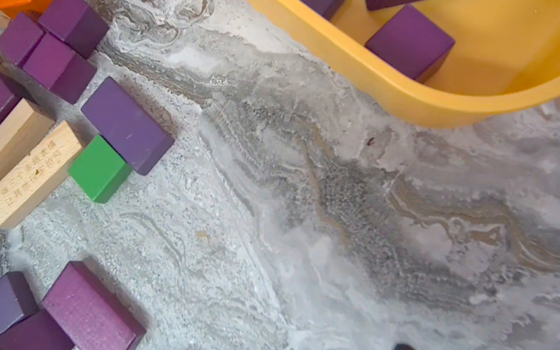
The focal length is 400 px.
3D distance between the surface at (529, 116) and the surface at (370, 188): 3.3 inches
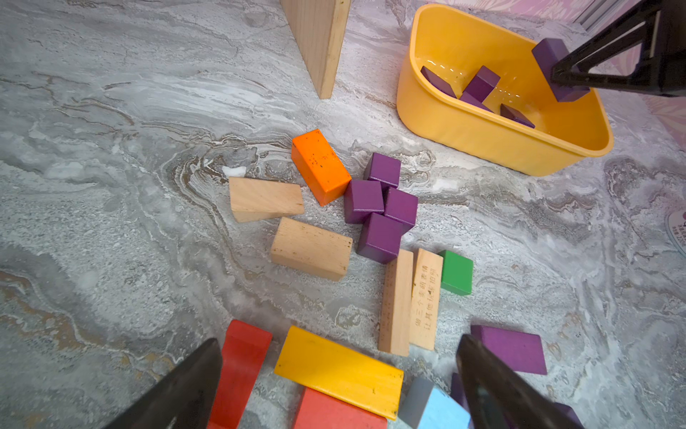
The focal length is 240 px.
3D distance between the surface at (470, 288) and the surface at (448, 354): 2.2 inches
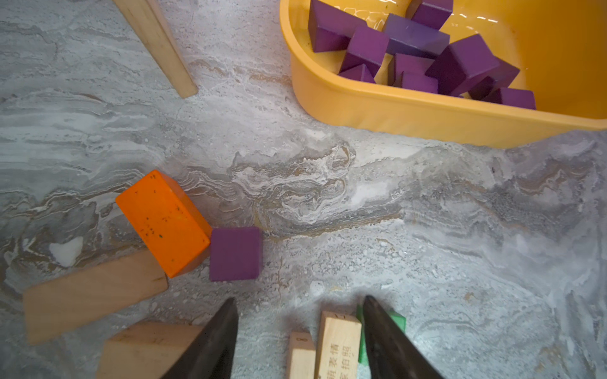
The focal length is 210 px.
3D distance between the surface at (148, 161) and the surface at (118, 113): 1.9 inches
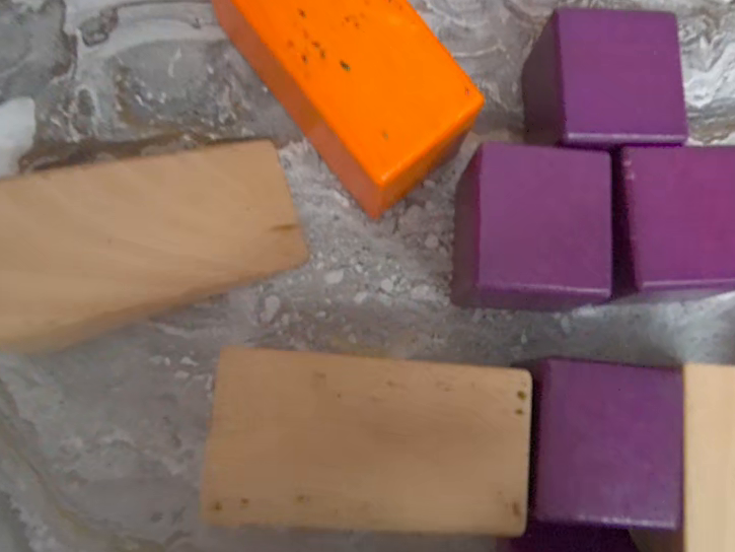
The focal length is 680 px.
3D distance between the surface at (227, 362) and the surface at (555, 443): 2.5 inches
